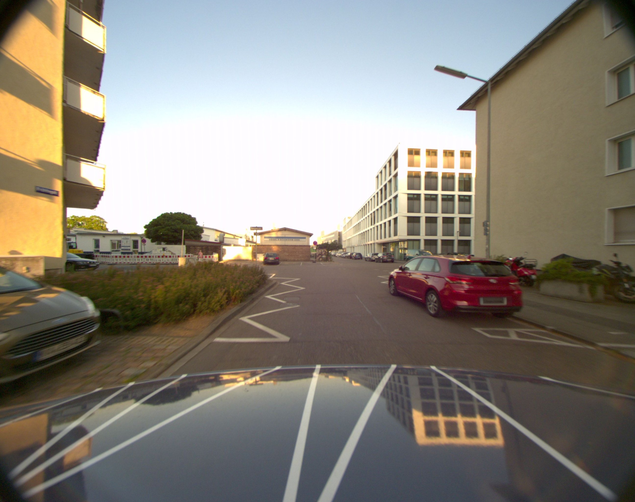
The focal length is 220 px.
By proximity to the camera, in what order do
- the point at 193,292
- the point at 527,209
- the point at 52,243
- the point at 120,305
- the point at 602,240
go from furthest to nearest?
the point at 527,209 → the point at 602,240 → the point at 52,243 → the point at 193,292 → the point at 120,305

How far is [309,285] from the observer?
10.9 m

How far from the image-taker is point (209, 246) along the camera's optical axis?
30.5 m

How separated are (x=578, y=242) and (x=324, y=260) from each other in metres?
24.9

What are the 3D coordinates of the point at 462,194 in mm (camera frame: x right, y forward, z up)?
(21745, 33796, 8836)

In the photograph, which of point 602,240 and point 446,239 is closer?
point 602,240

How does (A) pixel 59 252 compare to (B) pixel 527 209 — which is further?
(B) pixel 527 209

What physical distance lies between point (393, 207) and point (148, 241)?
1568 inches

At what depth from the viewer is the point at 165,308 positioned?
14.3 ft

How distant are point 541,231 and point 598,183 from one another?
2.77 metres

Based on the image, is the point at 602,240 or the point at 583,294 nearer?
the point at 583,294

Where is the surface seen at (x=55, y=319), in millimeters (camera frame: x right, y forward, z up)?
(-3313, 2805, -823)

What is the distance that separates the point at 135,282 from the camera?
18.3 feet

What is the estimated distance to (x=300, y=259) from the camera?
31982mm

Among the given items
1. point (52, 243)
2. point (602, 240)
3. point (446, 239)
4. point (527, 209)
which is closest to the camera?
point (52, 243)

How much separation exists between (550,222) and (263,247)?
1095 inches

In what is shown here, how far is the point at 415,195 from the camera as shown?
33.6 m

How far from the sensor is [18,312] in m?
2.70

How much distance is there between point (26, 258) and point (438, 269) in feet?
39.1

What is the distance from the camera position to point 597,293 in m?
5.97

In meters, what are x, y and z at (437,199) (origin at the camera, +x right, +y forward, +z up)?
(18.04, 33.75, 8.14)

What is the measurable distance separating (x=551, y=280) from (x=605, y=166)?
6.32 metres

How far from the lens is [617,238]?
873 centimetres
